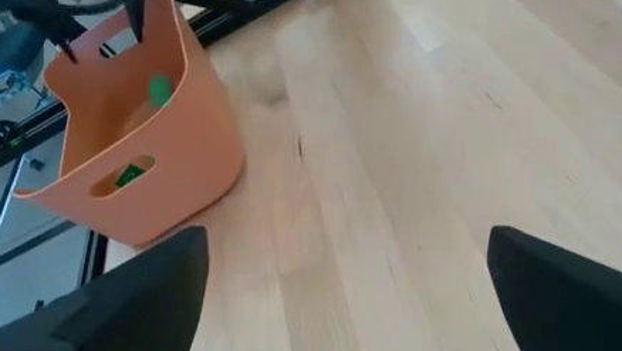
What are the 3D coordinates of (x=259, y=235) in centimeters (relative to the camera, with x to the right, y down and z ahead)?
(-4.4, 5.0, 38.7)

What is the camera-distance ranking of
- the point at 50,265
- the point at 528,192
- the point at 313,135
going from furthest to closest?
the point at 50,265
the point at 313,135
the point at 528,192

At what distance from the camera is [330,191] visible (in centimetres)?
38.1

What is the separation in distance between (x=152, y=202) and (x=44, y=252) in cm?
194.9

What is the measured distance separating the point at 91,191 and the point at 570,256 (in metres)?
0.362

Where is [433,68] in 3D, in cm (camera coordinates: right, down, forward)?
(11.1, -9.6, 41.3)

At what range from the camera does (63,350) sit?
0.184 feet

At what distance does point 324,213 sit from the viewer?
0.370 meters

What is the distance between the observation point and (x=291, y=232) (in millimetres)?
373

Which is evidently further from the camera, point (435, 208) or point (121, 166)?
point (121, 166)

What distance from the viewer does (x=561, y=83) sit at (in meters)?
0.343

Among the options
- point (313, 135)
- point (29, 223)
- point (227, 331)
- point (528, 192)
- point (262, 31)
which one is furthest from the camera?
point (29, 223)

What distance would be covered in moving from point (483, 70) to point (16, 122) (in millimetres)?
709

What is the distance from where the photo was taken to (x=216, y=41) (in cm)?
64.0

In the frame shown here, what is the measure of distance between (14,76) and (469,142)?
8.204 ft

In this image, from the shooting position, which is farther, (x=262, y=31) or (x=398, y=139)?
(x=262, y=31)

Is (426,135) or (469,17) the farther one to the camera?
(469,17)

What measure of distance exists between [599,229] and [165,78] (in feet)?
1.585

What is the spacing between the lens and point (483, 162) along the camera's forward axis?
1.089ft

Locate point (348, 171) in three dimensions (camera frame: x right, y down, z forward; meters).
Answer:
(0.031, -0.004, 0.385)

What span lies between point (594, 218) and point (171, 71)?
0.492m

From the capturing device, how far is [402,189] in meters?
0.349

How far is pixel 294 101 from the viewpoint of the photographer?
476 millimetres
